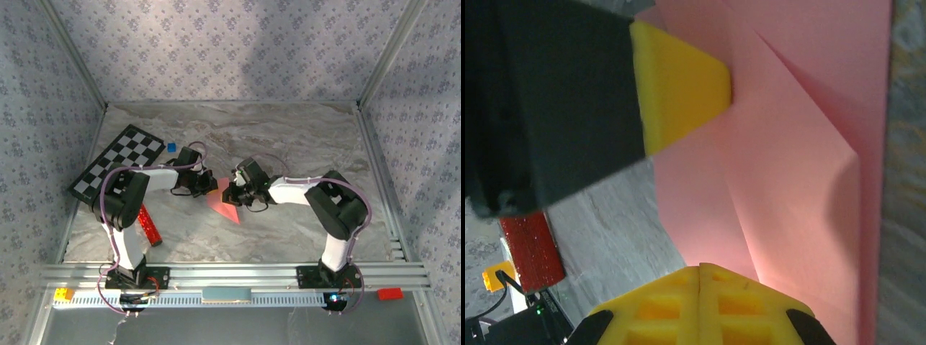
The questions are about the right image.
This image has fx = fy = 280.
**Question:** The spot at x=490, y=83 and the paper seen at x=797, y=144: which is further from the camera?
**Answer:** the paper seen at x=797, y=144

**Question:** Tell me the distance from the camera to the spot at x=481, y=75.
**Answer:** 63 mm

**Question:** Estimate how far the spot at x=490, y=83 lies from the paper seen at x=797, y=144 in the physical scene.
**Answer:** 83 mm

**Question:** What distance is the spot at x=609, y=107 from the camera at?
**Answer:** 72 mm

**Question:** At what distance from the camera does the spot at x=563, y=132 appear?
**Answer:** 72 mm

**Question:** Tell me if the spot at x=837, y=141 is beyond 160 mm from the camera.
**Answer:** no

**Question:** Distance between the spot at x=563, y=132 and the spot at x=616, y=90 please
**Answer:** 17 mm

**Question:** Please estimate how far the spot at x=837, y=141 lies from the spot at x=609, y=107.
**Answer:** 63 mm

